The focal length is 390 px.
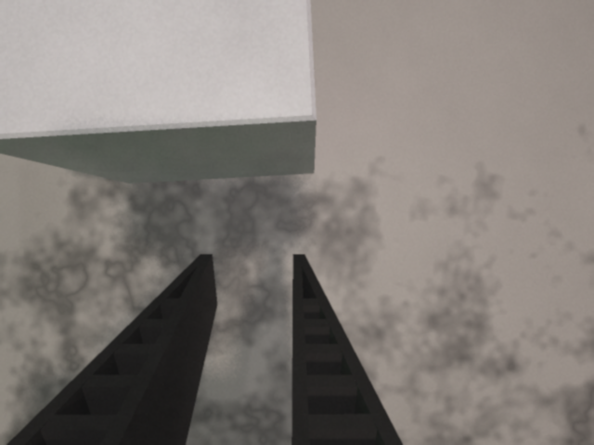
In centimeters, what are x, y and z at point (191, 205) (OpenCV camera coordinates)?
(-4.1, -0.7, 15.1)

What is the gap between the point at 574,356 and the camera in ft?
0.474

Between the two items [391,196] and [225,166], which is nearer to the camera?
[225,166]

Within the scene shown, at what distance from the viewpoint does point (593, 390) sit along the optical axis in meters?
0.144

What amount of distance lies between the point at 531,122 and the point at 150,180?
14.5 centimetres

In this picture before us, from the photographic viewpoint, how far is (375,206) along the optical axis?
148mm

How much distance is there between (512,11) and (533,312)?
0.114 m

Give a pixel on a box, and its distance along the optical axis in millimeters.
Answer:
(159,87), 74 millimeters

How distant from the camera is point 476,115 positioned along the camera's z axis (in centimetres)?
14.7

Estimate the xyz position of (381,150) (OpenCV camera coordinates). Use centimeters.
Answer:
(3.3, -2.8, 14.8)

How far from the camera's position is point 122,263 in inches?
5.96

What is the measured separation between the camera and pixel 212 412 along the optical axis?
149 mm

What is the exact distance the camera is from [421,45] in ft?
0.484

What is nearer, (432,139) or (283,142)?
(283,142)

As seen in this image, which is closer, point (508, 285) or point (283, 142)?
point (283, 142)

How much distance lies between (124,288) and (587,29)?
20.3cm

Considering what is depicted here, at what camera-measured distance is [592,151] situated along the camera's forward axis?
145 mm

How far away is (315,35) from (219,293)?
0.107 meters
